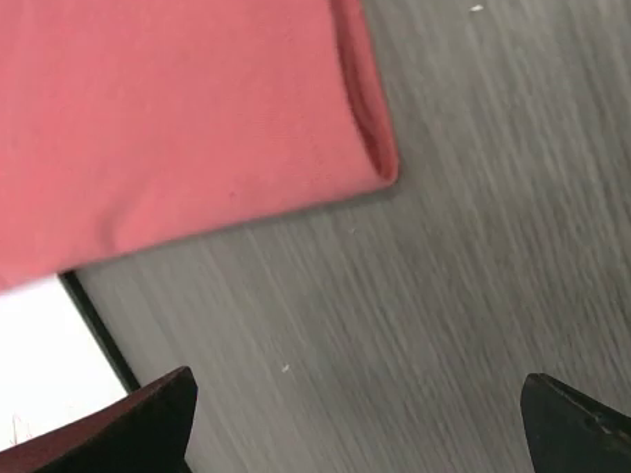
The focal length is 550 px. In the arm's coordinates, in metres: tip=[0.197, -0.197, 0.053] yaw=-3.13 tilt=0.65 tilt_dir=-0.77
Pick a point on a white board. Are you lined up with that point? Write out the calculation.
White board: pixel (20, 347)
Going straight down, the gripper lands at: (424, 323)
Error right in the image: about -0.239 m
Error up in the image: about -0.065 m
Image right, in the arm's axes = (cos(yaw), sin(yaw)) = (cos(-3.13), sin(-3.13)) = (-1.000, -0.012)
Image up, in the arm's axes = (-sin(yaw), cos(yaw)) = (0.012, -1.000)
Move = error right * image right + error up * image up = -0.239 * (-1.000, -0.012) + (-0.065) * (0.012, -1.000) = (0.238, 0.068) m
New position = tip + move = (0.197, -0.197) + (0.238, 0.068) = (0.435, -0.129) m
Length of the move = sqrt(0.238^2 + 0.068^2) = 0.248 m
Lined up (within 0.02 m)? 0.248 >= 0.02, so no
